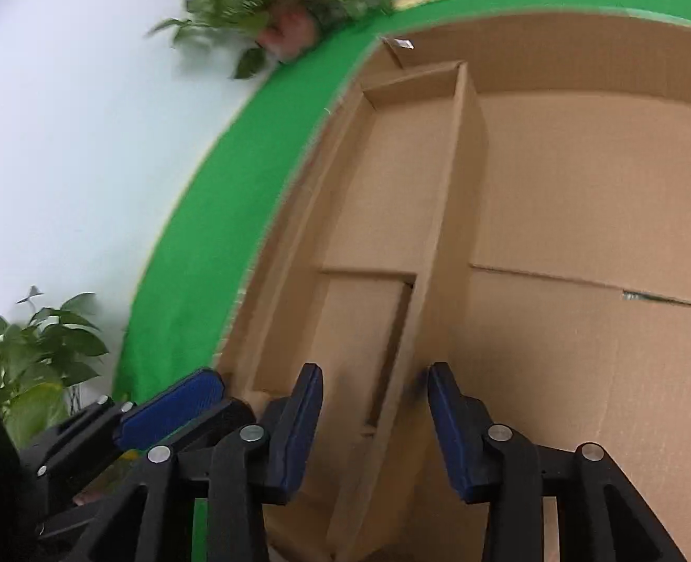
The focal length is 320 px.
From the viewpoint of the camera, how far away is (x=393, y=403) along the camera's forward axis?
0.106 m

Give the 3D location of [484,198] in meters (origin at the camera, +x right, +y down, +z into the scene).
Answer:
(0.081, -0.049, 0.174)

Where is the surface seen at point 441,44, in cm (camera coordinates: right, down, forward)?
(6.5, -17.2, 18.1)

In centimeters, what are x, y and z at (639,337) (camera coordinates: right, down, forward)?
(13.0, 2.5, 9.8)

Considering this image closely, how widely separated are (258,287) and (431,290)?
3.27 inches

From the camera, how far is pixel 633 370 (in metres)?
0.095

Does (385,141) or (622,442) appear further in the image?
(385,141)

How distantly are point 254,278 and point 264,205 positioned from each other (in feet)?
0.760

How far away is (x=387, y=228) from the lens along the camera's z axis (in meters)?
0.159

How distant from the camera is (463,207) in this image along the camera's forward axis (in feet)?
0.481

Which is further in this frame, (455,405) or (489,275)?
(489,275)

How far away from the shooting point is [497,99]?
0.197m

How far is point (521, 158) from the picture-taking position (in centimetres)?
17.0

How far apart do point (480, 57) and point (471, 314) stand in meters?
0.182

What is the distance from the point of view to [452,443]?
0.244 feet

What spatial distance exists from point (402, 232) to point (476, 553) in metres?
0.160

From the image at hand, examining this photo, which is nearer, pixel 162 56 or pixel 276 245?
pixel 276 245

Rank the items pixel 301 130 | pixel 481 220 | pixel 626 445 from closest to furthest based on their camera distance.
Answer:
pixel 626 445 < pixel 481 220 < pixel 301 130

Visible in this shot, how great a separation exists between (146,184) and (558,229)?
0.698 m

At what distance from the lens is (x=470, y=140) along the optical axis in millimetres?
156

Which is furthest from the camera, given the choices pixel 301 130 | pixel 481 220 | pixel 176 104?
pixel 176 104

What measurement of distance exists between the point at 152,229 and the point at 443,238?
0.665 metres

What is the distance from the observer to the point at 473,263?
6.34 inches
